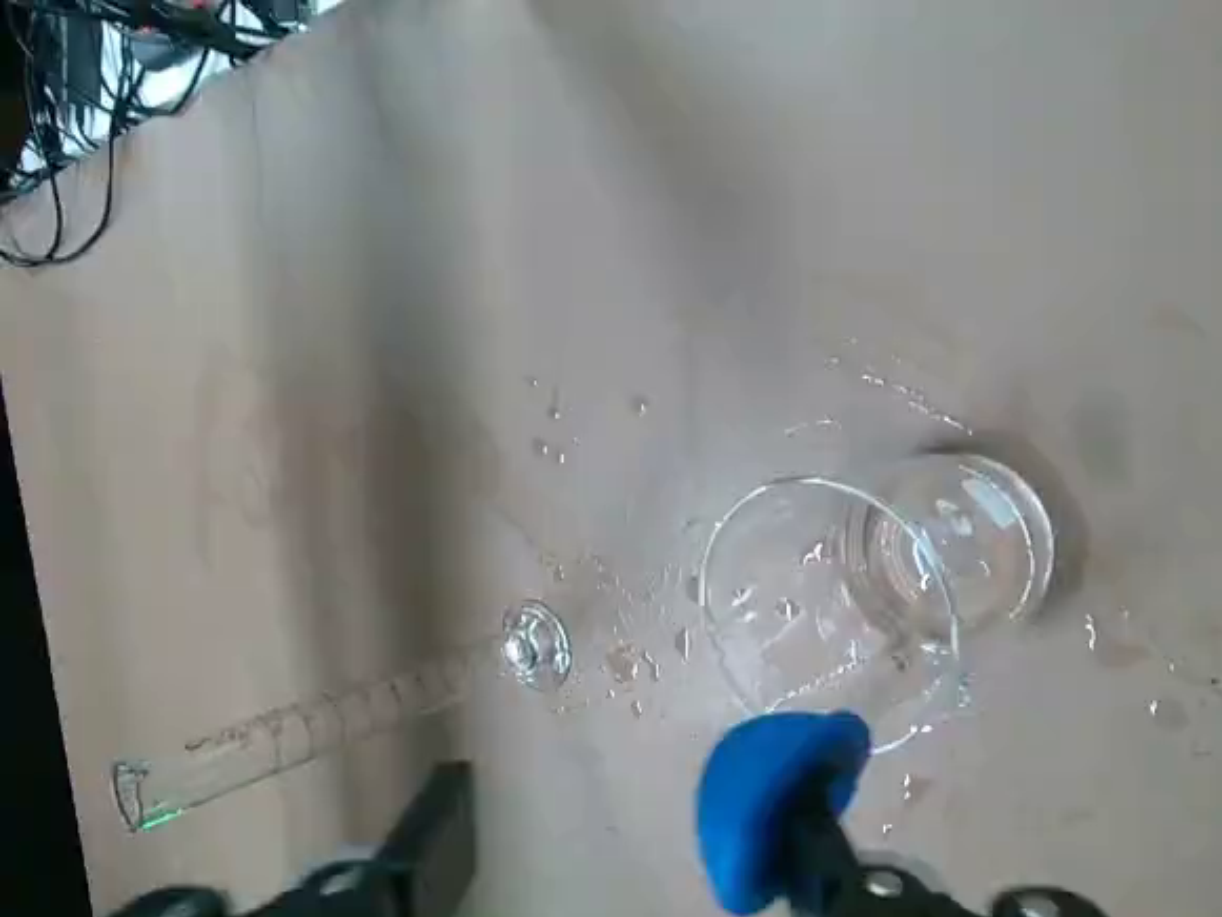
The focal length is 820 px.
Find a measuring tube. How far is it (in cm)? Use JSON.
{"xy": [213, 772], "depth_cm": 36.5}
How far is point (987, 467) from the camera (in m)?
0.333
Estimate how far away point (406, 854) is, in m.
0.113
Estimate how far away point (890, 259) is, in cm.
34.6
